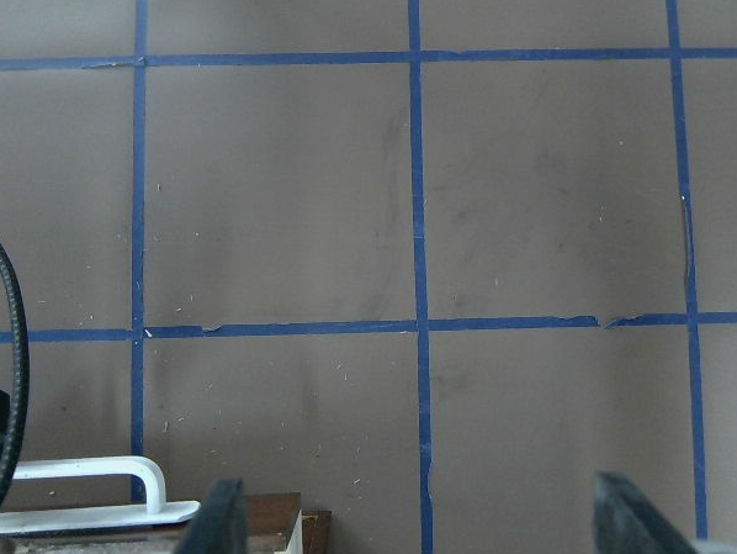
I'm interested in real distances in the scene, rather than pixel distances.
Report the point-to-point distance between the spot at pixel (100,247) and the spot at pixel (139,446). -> Just about 17.3 centimeters.
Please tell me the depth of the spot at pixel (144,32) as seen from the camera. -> Roughly 50.6 centimeters from the viewpoint.
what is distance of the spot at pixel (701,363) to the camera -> I'd estimate 49.9 centimeters.
